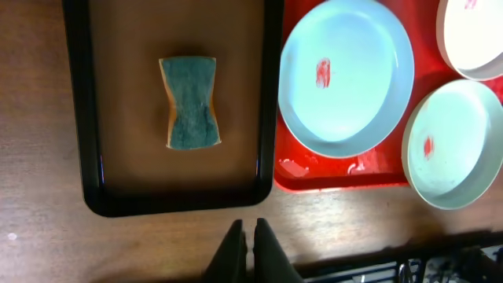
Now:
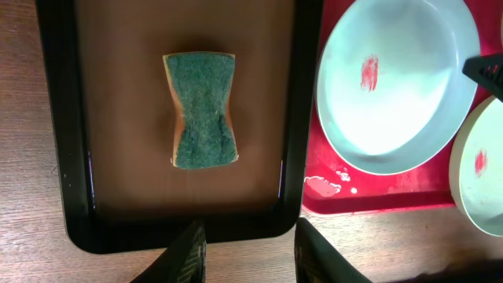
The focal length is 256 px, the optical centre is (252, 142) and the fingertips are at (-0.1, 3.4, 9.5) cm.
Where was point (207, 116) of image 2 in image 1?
[194, 107]
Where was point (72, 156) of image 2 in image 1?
[87, 140]
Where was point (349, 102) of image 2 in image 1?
[308, 97]
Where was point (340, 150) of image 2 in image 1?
[300, 137]
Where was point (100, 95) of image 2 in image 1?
[109, 91]
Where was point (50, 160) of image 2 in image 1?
[67, 145]
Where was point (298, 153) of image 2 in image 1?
[269, 138]
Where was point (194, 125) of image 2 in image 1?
[184, 114]
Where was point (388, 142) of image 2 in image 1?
[344, 130]
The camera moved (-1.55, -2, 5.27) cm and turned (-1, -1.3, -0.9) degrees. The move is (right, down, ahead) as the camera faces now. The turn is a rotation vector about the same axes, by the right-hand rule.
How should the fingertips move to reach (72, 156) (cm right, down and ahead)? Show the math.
Match in image 1: (87, 140)
Lens distortion: small
Without the rotation = (87, 140) rotated by (1, 1.3, 0.9) degrees = (95, 133)
Disparity in x = 95 - 72 = 23 px
Pixels from centre = 95 - 252 = -157 px
Depth = (focal length · move right - pixels from centre · move ahead) / disparity = (256 · (-1.55) - (-157) · 5.27) / 23 = (-396.8 - (-827.39)) / 23 = 430.59 / 23 = 18.7 cm
Right of the camera ≈ -13.3 cm
Down from the camera ≈ 1.1 cm
Offset = (right, down, depth) - fingertips = (-13.3, 1.1, 18.7) - (-0.1, 3.4, 9.5) = (-13.2, -2.3, 9.2) cm
Would the fingertips close on that exact spot? no
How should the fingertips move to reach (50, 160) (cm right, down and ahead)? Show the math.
Match in image 1: (67, 145)
Lens distortion: small
Without the rotation = (67, 145) rotated by (1, 1.3, 0.9) degrees = (76, 138)
Disparity in x = 76 - 50 = 26 px
Pixels from centre = 76 - 252 = -176 px
Depth = (focal length · move right - pixels from centre · move ahead) / disparity = (256 · (-1.55) - (-176) · 5.27) / 26 = (-396.8 - (-927.52)) / 26 = 530.72 / 26 = 20.4 cm
Right of the camera ≈ -16.3 cm
Down from the camera ≈ 1.5 cm
Offset = (right, down, depth) - fingertips = (-16.3, 1.5, 20.4) - (-0.1, 3.4, 9.5) = (-16.2, -1.9, 10.9) cm
Would the fingertips close on that exact spot? no
